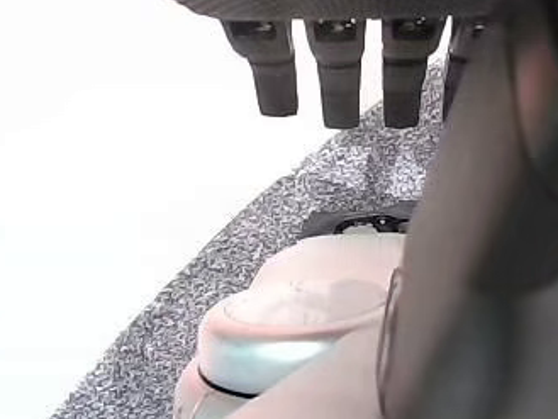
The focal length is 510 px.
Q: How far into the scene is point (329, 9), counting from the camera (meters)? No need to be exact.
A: about 0.08 m
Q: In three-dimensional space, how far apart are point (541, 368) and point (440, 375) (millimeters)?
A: about 17 mm
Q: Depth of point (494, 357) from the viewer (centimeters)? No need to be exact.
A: about 7 cm
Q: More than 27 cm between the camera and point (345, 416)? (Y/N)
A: N
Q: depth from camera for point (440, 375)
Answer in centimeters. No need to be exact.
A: about 8 cm
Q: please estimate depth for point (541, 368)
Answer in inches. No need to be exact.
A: about 3 in
